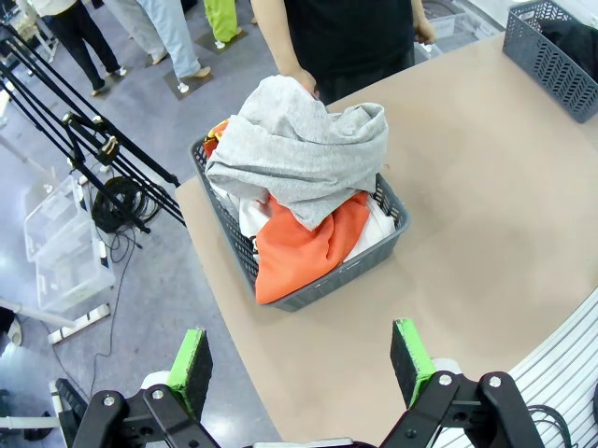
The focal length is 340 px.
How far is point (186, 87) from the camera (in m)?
2.061
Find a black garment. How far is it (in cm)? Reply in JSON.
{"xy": [71, 25], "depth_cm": 171.7}
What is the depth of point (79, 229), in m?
1.641
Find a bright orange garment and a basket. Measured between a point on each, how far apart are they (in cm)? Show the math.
Bright orange garment: pixel (297, 256), depth ≈ 38.7 cm
Basket: pixel (393, 207), depth ≈ 43.1 cm
Difference across the image ≈ 13.9 cm
Depth difference = 43.1 − 38.7 = 4.4 cm
Straight-line distance = √(difference across the image² + depth difference²) = √(13.9² + 4.4²) = 14.6 cm
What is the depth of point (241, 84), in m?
1.997
